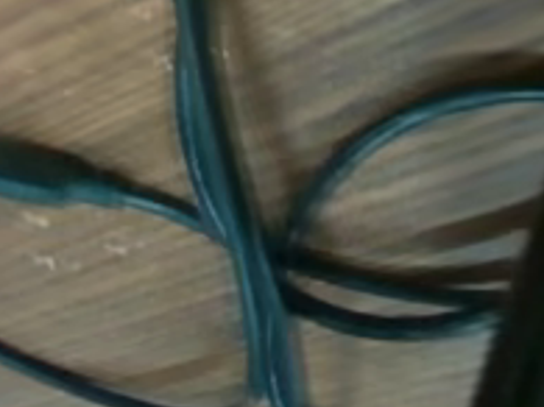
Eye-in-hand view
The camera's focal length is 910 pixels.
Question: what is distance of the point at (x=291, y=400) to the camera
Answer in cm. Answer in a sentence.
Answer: Relative to the camera, the point at (x=291, y=400) sits at a depth of 21.2 cm.

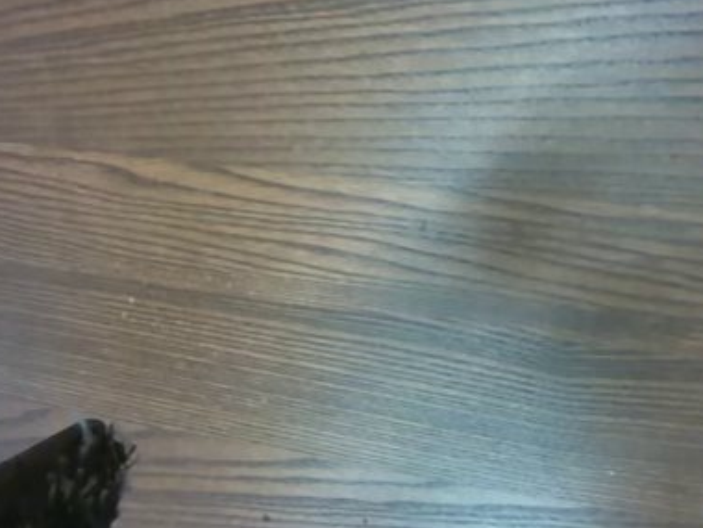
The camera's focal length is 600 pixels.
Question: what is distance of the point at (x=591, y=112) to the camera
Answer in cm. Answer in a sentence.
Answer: Relative to the camera, the point at (x=591, y=112) sits at a depth of 27.4 cm.

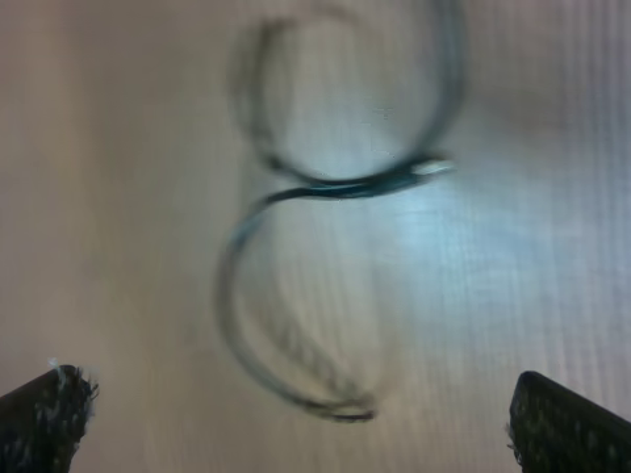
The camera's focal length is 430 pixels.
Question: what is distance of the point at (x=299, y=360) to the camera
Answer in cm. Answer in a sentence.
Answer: Relative to the camera, the point at (x=299, y=360) sits at a depth of 28.7 cm.

